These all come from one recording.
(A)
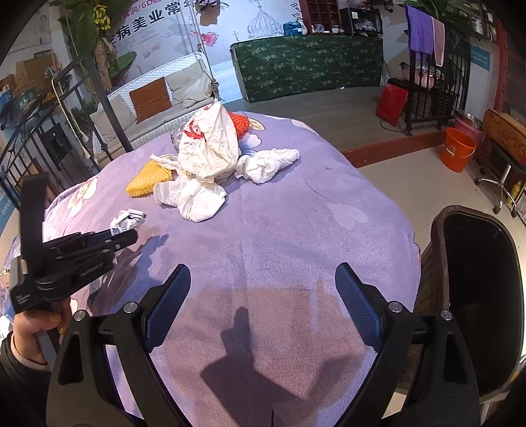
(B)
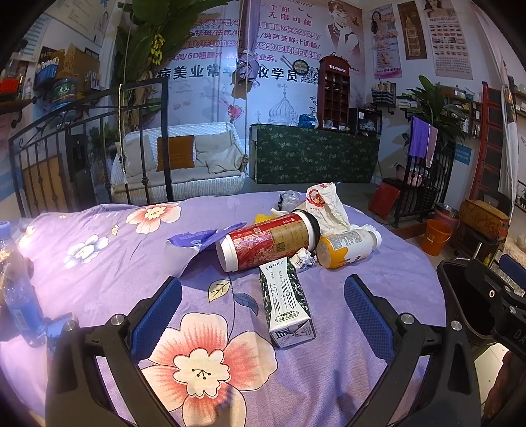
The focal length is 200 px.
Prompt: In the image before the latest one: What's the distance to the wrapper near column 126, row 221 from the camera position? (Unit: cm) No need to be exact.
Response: 21 cm.

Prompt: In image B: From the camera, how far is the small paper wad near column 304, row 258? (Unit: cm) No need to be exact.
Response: 33 cm.

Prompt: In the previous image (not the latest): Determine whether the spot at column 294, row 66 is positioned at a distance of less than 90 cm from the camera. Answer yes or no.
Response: No.

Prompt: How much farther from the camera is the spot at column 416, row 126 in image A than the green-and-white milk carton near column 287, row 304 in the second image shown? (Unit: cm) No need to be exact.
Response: 95 cm.

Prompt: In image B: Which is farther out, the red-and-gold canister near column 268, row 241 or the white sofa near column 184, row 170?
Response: The white sofa.

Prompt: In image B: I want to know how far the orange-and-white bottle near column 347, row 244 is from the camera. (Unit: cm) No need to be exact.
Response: 34 cm.

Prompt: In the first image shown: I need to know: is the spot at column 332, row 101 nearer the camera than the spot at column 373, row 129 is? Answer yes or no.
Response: No.

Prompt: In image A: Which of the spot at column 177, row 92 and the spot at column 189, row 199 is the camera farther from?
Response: The spot at column 177, row 92.

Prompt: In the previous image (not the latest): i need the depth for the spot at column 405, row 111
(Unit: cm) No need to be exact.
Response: 112 cm.

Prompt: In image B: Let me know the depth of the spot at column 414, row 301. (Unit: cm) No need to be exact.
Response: 24 cm.

